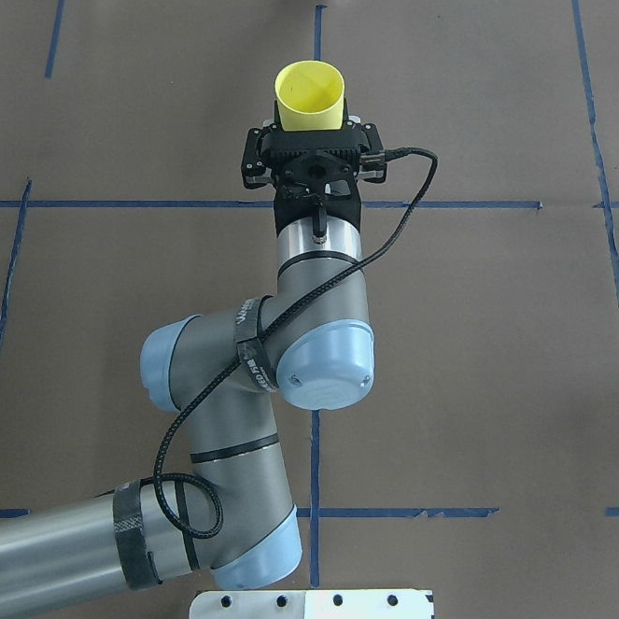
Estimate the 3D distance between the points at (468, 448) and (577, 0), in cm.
72.1
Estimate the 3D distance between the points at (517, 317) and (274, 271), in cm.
32.3
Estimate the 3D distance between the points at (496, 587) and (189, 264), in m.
0.539
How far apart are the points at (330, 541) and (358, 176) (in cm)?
41.4
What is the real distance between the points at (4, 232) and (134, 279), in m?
0.193
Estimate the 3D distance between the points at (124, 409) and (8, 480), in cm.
15.1
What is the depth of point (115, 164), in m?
0.918
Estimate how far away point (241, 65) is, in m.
0.977
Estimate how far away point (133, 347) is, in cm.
82.7
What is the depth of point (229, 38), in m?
0.991
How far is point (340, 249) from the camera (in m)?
0.539
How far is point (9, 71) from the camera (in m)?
0.974
